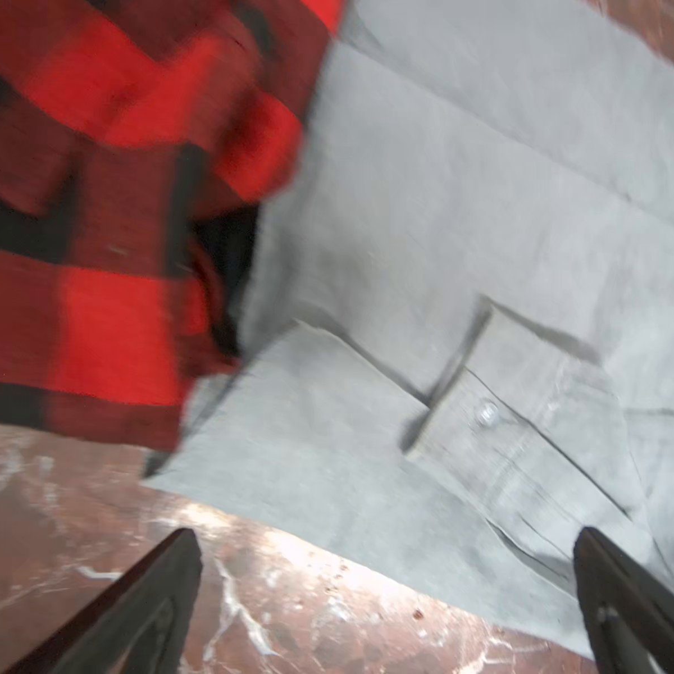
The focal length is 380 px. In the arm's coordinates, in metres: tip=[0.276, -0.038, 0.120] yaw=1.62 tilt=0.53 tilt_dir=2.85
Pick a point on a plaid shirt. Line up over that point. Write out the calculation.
Plaid shirt: pixel (54, 127)
Going straight down, the gripper lands at: (347, 452)
Gap right in the image ≈ -0.097 m
Gap up in the image ≈ 0.113 m
Image right, in the arm's axes = (cos(yaw), sin(yaw)) = (cos(1.62), sin(1.62)) = (-0.049, 0.999)
Image up, in the arm's axes = (-sin(yaw), cos(yaw)) = (-0.999, -0.049)
Move = gap right · image right + gap up · image up = -0.097 · (-0.049, 0.999) + 0.113 · (-0.999, -0.049) = (-0.108, -0.102) m
Goal = tip + move = (0.276, -0.038) + (-0.108, -0.102) = (0.168, -0.140) m
Distance to move = √((-0.108)² + (-0.102)²) = 0.149 m
Lined up before moving (within 0.02 m)? 0.149 ≥ 0.02, so no
